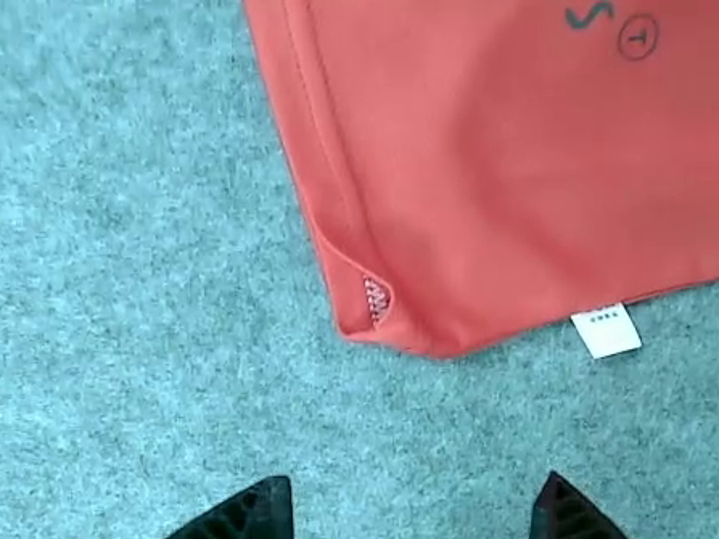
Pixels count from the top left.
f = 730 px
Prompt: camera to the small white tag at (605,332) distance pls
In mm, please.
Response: Around 220 millimeters.

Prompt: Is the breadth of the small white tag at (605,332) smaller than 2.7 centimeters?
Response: yes

